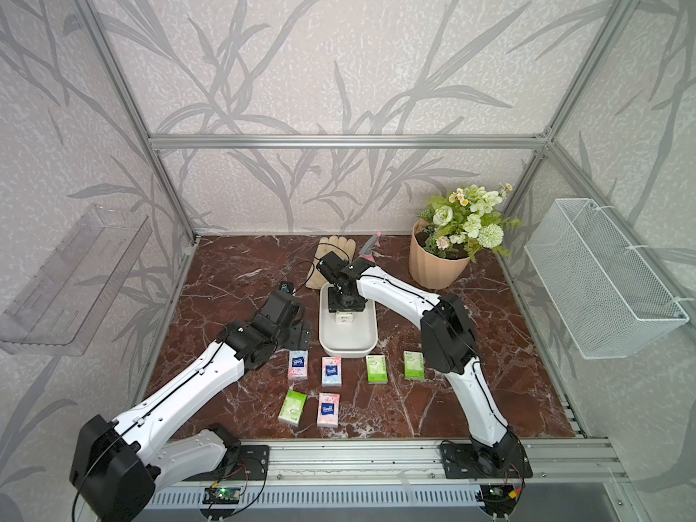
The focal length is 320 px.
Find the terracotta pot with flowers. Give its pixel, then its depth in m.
(454, 228), 0.875 m
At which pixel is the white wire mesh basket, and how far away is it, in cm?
(608, 297), 63.2 cm
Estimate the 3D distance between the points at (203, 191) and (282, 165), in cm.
30.2
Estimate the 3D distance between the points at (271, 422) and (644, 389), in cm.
84.9
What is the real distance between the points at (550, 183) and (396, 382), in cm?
76.3
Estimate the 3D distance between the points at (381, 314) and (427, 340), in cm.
43.7
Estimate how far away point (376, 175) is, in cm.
108.0
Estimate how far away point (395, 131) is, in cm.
96.5
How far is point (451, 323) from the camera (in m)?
0.624
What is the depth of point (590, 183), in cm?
82.4
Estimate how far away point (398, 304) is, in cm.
62.9
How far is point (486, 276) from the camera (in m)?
1.105
